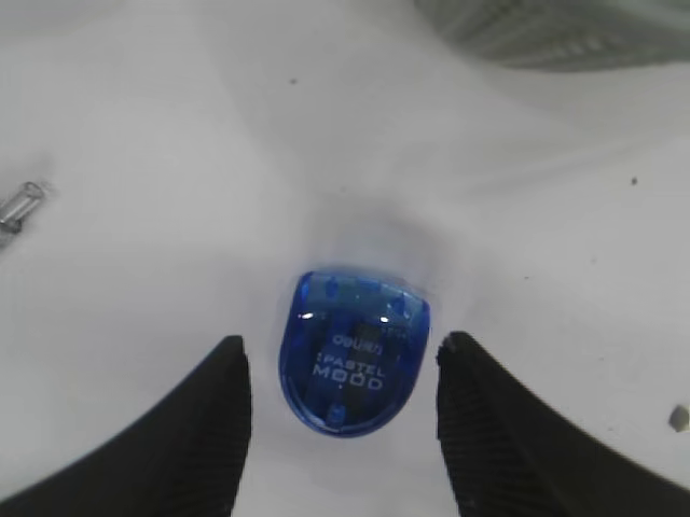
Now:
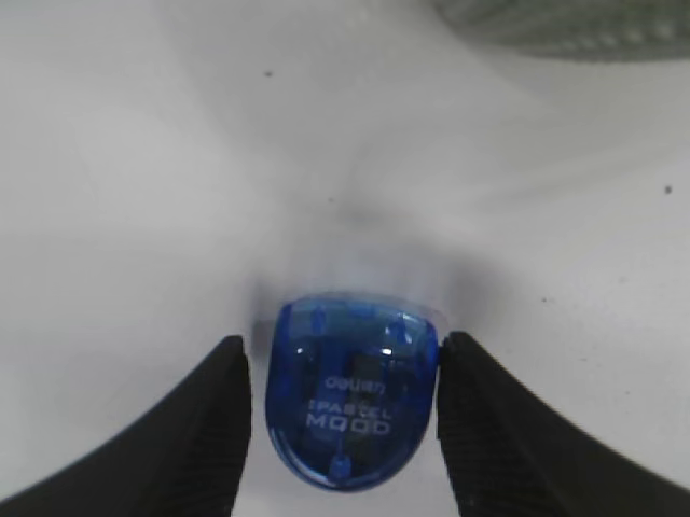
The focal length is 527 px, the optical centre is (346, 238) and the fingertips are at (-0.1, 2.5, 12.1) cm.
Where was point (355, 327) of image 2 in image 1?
[362, 299]
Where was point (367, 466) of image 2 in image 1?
[360, 416]
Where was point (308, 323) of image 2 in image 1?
[323, 291]
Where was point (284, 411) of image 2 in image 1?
[294, 362]
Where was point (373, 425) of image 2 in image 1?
[368, 381]
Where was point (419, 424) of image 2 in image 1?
[407, 385]
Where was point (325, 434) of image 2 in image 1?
[327, 384]
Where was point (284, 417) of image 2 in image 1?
[294, 366]
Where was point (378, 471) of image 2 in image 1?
[370, 421]
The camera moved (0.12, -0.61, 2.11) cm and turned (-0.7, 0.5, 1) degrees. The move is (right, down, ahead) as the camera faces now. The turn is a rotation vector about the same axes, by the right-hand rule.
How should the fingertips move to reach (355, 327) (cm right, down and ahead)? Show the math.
Same point in image 1: (362, 299)
Lens distortion: small
Without the rotation = (362, 299) rotated by (0.7, -0.5, -1) degrees = (358, 292)
Shift in y = 292 − 327 = -35 px
Pixels from centre = 292 − 238 = 54 px
Depth = (focal length × move down − pixels from centre × move ahead) ÷ shift = (527 × (-0.61) − 54 × 2.11) ÷ (-35) = (-321.47 − 113.94) ÷ (-35) = -435.41 ÷ (-35) = 12.4 cm
Right of the camera = (x − centre x) × depth ÷ focal length = (355 − 346) × 12.4 ÷ 527 = 0.2 cm
Down from the camera = (y − centre y) × depth ÷ focal length = (327 − 238) × 12.4 ÷ 527 = 2.1 cm
Offset = (right, down, depth) − fingertips = (0.2, 2.1, 12.4) − (-0.1, 2.5, 12.1) = (0.3, -0.4, 0.3) cm
Between the fingers? yes
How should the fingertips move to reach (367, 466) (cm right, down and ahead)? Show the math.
Same point in image 1: (360, 416)
Lens distortion: small
Without the rotation = (360, 416) rotated by (0.7, -0.5, -1) degrees = (358, 409)
Shift in y = 409 − 466 = -57 px
Pixels from centre = 409 − 238 = 171 px
Depth = (focal length × move down − pixels from centre × move ahead) ÷ shift = (527 × (-0.61) − 171 × 2.11) ÷ (-57) = (-321.47 − 360.81) ÷ (-57) = -682.28 ÷ (-57) = 12.0 cm
Right of the camera = (x − centre x) × depth ÷ focal length = (367 − 346) × 12.0 ÷ 527 = 0.5 cm
Down from the camera = (y − centre y) × depth ÷ focal length = (466 − 238) × 12.0 ÷ 527 = 5.2 cm
Offset = (right, down, depth) − fingertips = (0.5, 5.2, 12.0) − (-0.1, 2.5, 12.1) = (0.6, 2.7, -0.1) cm
Between the fingers? no
